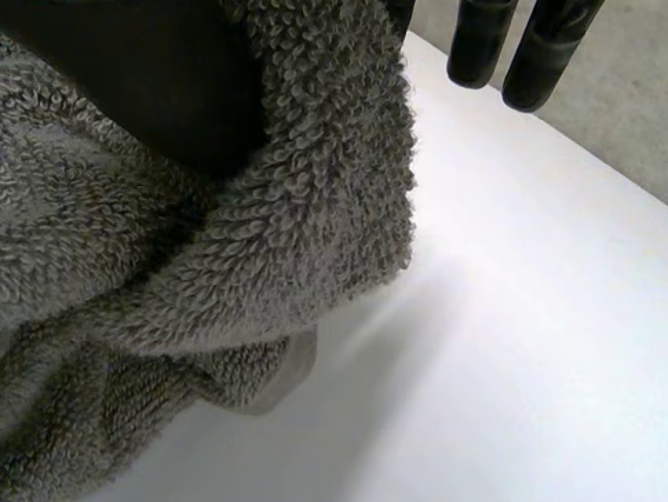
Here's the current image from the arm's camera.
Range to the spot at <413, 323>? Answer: It's roughly 374 mm from the lens.
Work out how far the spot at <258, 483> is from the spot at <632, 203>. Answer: The distance is about 485 mm.
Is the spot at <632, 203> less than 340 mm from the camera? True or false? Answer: False
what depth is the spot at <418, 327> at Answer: Approximately 372 mm.
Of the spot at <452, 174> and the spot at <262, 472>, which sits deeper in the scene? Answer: The spot at <452, 174> is farther.
